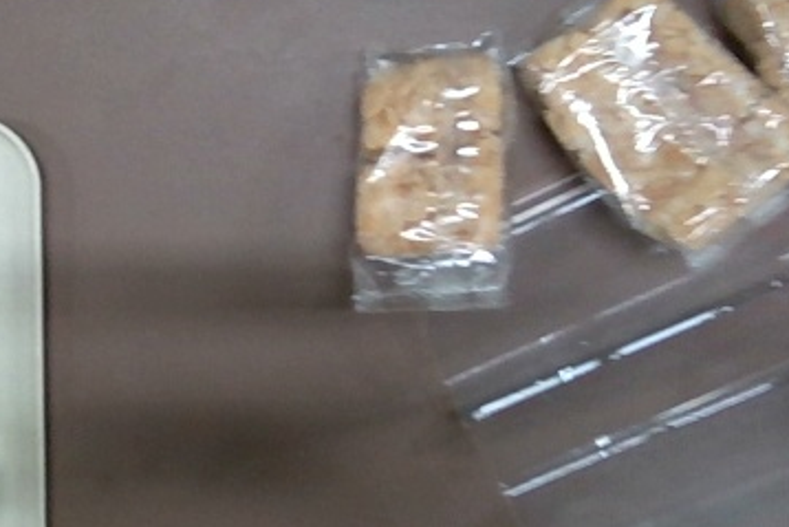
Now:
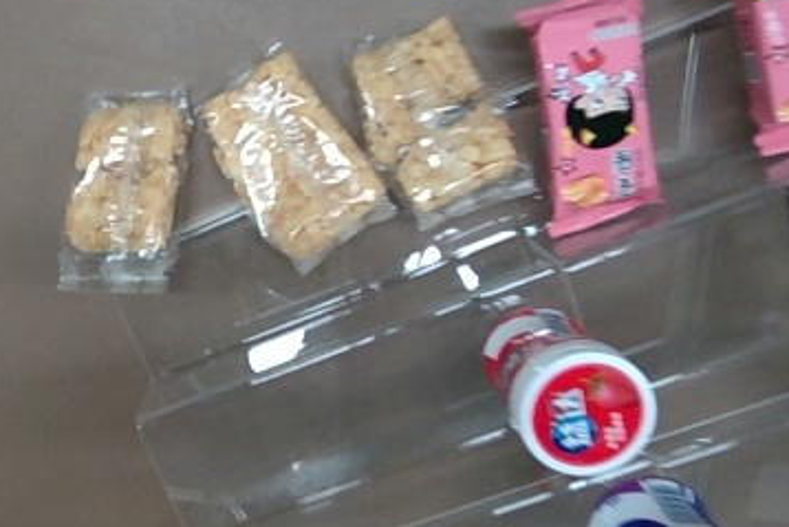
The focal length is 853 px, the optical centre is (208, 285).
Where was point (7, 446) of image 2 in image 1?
[248, 522]
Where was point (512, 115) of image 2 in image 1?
out of view
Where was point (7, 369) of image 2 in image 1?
[248, 422]
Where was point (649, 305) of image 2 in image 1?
out of view
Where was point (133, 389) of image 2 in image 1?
[418, 437]
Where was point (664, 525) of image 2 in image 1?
out of view
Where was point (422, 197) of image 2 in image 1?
out of view
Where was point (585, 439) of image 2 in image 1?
out of view
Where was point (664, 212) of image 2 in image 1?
out of view
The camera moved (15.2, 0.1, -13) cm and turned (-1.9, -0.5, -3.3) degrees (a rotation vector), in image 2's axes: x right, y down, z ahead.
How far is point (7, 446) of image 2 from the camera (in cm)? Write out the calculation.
Same point in image 1: (248, 522)
Lens distortion: small
Corrected for the turn = (248, 522) rotated by (1.9, 0.5, 3.3) degrees = (242, 494)
Parallax in x = 242 - 7 = 235 px
Pixels from centre = 242 - 208 = 34 px
Depth = (focal length · move right - pixels from centre · move ahead) / parallax = (853 · 15.2 - 34 · (-13)) / 235 = (12965.6 - (-442)) / 235 = 13407.6 / 235 = 57.1 cm
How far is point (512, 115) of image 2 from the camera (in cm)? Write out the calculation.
Same point in image 1: out of view, so can't triangulate
Depth ≈ 47.6 cm
